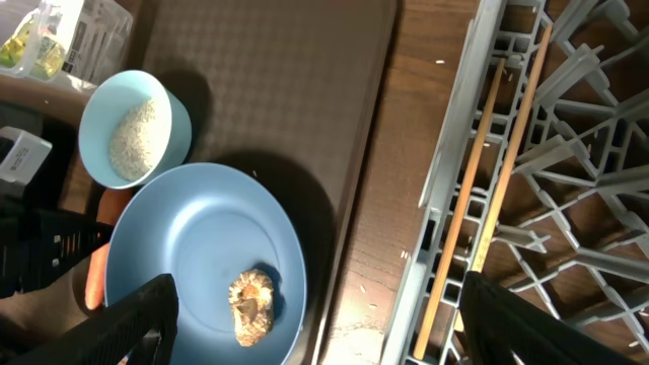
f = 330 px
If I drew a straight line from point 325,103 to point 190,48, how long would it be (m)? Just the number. 0.18
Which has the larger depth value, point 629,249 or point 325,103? point 325,103
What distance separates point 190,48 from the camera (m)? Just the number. 0.37
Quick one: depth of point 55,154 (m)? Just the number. 0.39
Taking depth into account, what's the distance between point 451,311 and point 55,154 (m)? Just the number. 0.46
